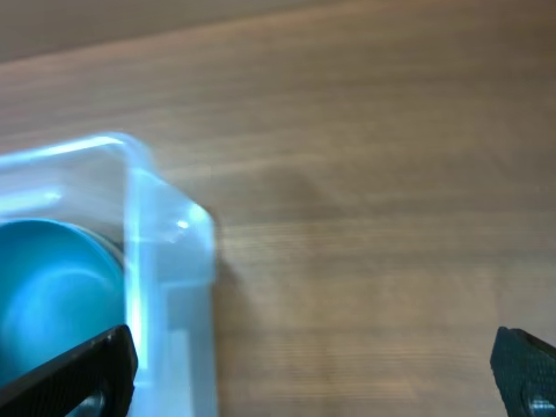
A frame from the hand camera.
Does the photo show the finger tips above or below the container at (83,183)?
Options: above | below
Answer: below
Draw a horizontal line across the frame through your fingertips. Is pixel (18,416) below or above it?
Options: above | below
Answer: below
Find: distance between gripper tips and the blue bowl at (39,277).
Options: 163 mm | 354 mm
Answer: 354 mm
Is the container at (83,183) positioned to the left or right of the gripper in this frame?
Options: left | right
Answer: left
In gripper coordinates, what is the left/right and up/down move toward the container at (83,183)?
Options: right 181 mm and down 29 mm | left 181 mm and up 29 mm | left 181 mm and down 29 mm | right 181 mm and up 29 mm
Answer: left 181 mm and down 29 mm
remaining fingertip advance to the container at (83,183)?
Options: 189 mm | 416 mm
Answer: 189 mm
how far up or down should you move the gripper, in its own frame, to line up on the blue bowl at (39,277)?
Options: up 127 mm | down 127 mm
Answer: down 127 mm
